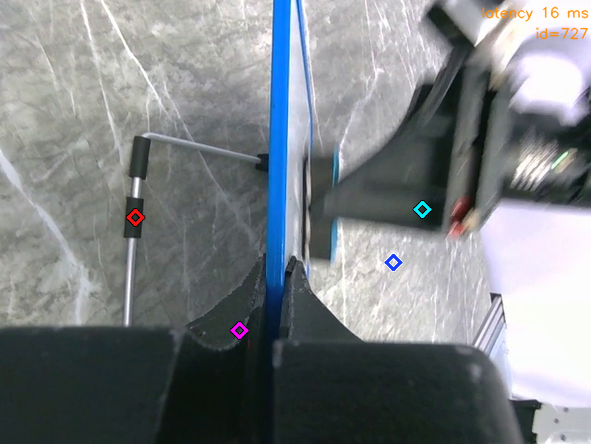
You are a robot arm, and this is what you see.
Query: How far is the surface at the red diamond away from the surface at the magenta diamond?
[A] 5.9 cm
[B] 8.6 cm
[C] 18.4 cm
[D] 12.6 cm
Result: C
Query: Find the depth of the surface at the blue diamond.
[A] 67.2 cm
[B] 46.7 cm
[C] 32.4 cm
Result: B
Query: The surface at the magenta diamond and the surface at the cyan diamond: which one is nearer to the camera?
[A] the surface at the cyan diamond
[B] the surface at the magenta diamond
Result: B
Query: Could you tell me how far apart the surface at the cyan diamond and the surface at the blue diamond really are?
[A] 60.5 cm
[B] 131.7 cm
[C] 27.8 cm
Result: C
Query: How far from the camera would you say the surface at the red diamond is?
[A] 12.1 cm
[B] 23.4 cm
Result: B
